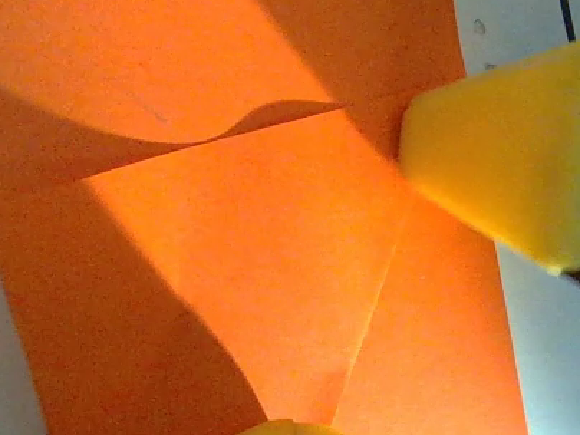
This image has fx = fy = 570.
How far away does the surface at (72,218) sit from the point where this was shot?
7.7cm
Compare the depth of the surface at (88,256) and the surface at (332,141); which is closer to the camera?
The surface at (88,256)
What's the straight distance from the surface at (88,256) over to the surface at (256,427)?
3.7cm
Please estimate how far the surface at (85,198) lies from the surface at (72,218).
0.3cm
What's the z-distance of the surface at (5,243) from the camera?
7.2cm
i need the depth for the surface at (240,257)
9.1cm
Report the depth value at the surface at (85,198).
7.8cm
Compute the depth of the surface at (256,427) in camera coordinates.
8.8cm
